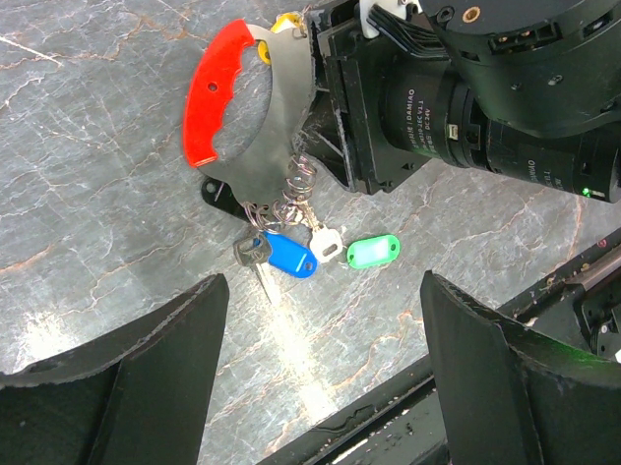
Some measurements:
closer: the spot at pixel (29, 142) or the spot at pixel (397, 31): the spot at pixel (397, 31)
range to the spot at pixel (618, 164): 14.5cm
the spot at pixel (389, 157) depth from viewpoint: 22.3cm
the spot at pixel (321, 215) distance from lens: 32.7cm
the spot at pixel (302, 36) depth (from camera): 33.4cm
